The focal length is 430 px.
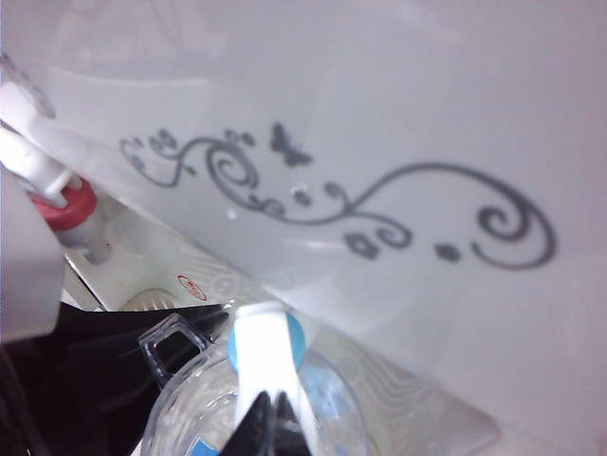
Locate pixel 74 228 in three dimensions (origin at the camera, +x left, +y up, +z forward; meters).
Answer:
(0.088, -0.001, 0.163)

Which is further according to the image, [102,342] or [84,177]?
[102,342]

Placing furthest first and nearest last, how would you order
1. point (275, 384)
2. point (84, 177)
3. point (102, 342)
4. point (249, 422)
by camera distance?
point (102, 342)
point (84, 177)
point (275, 384)
point (249, 422)

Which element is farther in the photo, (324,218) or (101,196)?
(101,196)

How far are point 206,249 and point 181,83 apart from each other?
0.048 metres

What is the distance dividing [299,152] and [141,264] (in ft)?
0.914

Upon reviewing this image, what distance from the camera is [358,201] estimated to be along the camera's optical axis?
6.4 cm

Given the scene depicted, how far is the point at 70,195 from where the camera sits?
0.524 feet

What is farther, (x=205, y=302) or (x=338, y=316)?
(x=205, y=302)

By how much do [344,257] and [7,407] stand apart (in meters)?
0.128

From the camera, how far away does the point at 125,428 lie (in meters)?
0.156

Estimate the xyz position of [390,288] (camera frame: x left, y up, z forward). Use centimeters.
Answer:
(-1.4, -1.1, 7.4)

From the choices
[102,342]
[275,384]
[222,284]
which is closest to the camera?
[275,384]

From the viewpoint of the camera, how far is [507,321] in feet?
0.207

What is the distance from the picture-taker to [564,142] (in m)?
0.041

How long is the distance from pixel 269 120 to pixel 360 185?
0.053ft

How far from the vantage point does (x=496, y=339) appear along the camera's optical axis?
0.222 feet

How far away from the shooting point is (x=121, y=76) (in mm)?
77

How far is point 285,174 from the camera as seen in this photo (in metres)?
0.069

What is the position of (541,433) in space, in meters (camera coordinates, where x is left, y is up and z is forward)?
(-0.043, -0.038, 0.080)

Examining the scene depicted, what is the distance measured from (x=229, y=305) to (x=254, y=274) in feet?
0.606

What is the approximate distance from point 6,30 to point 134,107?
0.125ft

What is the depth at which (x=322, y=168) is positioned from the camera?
63mm
